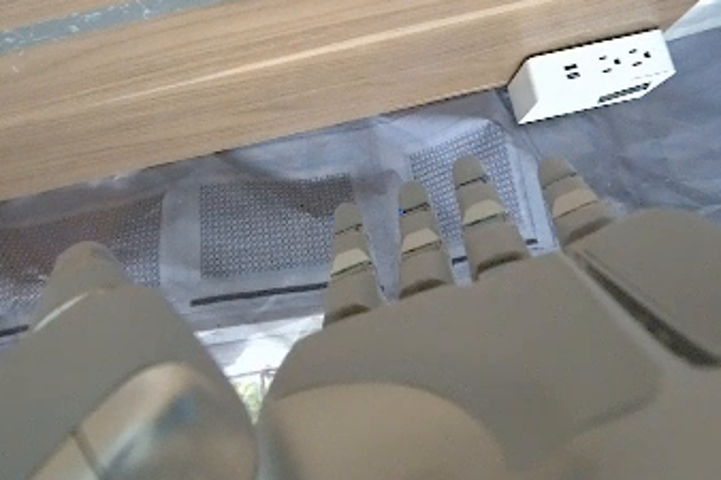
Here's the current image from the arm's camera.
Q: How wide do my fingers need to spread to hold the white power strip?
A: 6.4 centimeters
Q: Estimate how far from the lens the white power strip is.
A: 46.9 centimeters
